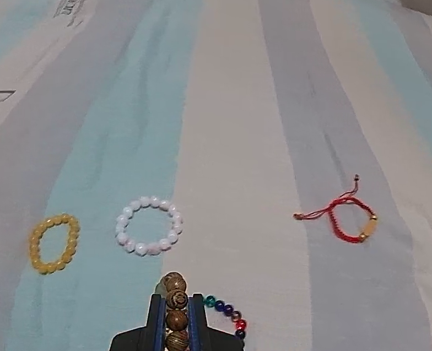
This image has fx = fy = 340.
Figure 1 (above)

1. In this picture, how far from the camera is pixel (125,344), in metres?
roughly 0.082 m
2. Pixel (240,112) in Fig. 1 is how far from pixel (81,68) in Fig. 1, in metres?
roughly 0.321 m
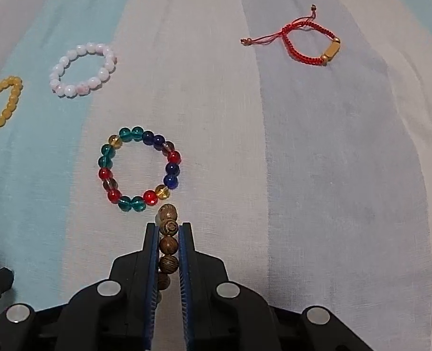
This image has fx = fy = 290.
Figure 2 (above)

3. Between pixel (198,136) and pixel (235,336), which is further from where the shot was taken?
pixel (198,136)
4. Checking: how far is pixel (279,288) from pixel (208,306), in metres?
roughly 0.123 m
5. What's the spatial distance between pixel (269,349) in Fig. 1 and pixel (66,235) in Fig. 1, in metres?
roughly 0.237 m
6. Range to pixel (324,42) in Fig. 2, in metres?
roughly 0.268 m
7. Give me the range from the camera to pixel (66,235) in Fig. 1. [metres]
roughly 0.333 m
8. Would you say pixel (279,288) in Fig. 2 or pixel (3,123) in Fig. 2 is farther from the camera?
pixel (3,123) in Fig. 2
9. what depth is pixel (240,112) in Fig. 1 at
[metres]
roughly 0.516 m
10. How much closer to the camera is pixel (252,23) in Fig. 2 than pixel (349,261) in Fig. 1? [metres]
0.055 m
